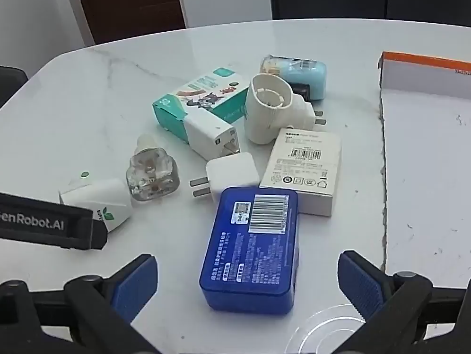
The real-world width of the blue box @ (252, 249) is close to 5.9 centimeters.
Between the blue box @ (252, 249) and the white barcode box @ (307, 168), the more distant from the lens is the white barcode box.
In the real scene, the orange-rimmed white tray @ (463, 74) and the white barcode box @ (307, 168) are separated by 24.1 centimeters, point to point.
